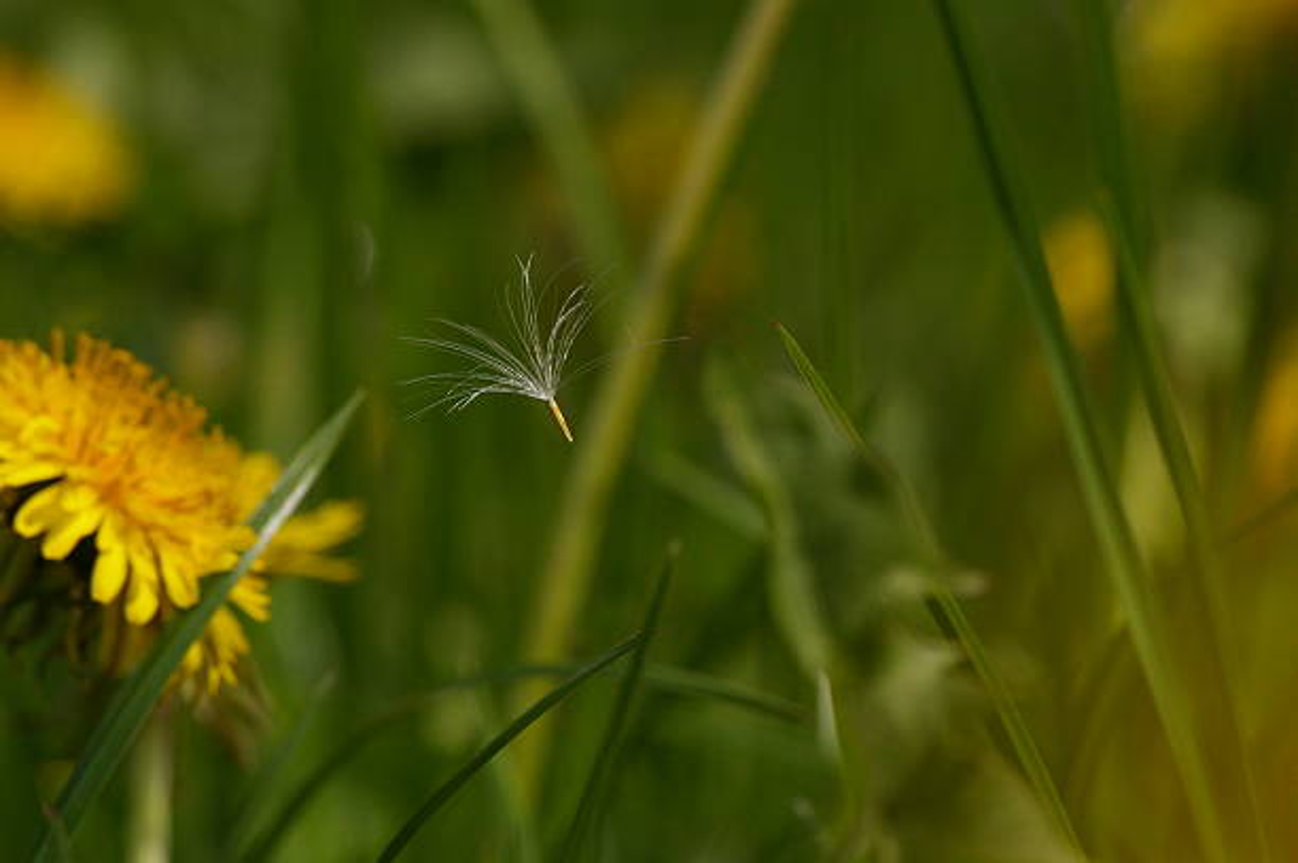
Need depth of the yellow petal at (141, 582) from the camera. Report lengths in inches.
8.0 in

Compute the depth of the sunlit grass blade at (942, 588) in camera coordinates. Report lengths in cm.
20.9 cm

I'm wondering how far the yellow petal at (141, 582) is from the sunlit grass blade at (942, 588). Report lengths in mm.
62 mm

